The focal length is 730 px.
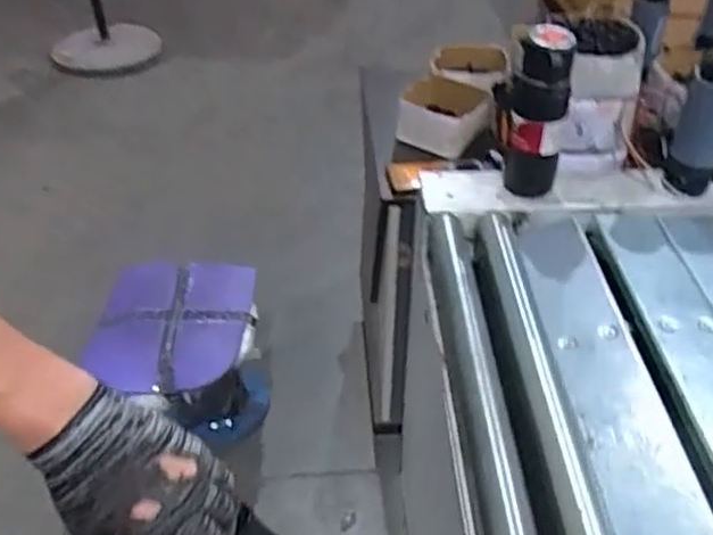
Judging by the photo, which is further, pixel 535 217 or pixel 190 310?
pixel 190 310

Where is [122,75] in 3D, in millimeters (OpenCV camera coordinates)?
(-769, -639, 2501)

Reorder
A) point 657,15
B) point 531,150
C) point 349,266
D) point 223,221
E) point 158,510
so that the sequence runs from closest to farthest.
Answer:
point 158,510 < point 531,150 < point 657,15 < point 349,266 < point 223,221

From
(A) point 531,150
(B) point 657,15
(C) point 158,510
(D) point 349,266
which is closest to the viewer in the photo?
(C) point 158,510

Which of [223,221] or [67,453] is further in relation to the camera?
[223,221]

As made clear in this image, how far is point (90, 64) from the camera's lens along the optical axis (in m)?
2.555

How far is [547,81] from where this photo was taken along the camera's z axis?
3.072 feet

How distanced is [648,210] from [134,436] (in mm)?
816

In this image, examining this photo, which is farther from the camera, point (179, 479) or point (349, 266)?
point (349, 266)

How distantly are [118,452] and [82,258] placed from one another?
1.978 meters

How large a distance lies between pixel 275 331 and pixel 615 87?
4.014ft

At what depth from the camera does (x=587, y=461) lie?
751 millimetres

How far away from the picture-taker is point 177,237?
222.1cm

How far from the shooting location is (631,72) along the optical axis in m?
1.011

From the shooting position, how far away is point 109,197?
2294 mm

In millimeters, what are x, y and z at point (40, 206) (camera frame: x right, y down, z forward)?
(-935, -185, 2289)

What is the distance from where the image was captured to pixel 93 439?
1.562 feet

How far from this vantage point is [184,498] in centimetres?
48.2

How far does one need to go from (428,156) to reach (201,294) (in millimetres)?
540

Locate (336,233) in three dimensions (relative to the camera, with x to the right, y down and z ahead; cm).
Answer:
(-4.9, -8.9, 191.5)

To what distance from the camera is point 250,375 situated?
5.314 ft

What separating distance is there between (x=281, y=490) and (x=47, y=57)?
189.5 cm

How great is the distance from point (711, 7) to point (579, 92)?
2.548ft
